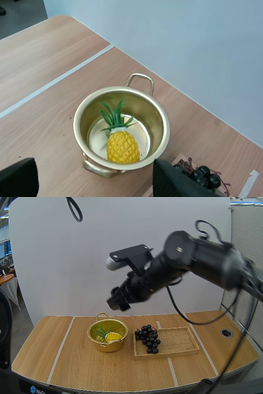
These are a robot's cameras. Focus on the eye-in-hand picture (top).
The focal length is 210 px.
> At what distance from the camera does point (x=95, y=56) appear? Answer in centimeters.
Roughly 55.8 centimeters from the viewpoint.
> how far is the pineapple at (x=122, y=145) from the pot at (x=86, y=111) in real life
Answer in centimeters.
Close to 9.3 centimeters.
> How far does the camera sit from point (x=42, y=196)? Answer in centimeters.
The camera is 33.2 centimeters from point (x=42, y=196).
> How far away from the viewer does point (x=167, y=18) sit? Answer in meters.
The camera is 0.427 meters from point (x=167, y=18).
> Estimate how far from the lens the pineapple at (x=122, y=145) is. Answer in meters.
0.344 meters, roughly.
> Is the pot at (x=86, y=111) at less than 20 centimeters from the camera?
No
